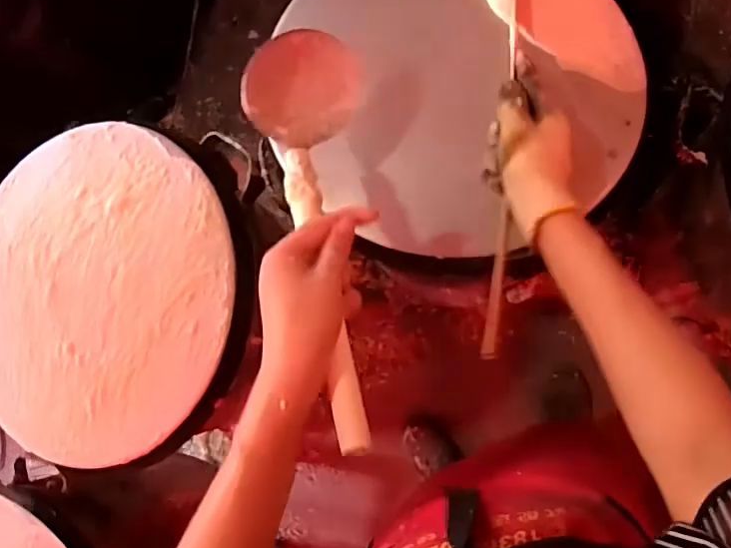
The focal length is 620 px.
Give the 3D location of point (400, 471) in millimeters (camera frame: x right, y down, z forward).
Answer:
(79, 437, 1316)

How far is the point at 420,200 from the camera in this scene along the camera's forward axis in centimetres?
56.2

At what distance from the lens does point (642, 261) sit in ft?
3.05

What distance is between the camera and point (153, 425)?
0.58 m

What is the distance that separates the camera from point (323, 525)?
1.37 meters

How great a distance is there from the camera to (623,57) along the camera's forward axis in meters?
0.55

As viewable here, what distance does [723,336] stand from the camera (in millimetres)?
767

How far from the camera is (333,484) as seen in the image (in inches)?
53.99

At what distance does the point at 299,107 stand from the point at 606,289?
28.5cm

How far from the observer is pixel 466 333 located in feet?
4.56

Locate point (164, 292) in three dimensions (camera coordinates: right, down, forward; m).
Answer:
(-0.201, 0.016, 0.595)

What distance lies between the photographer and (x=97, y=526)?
2.202ft

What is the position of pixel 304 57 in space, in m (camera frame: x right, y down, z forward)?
(-0.049, -0.177, 0.477)
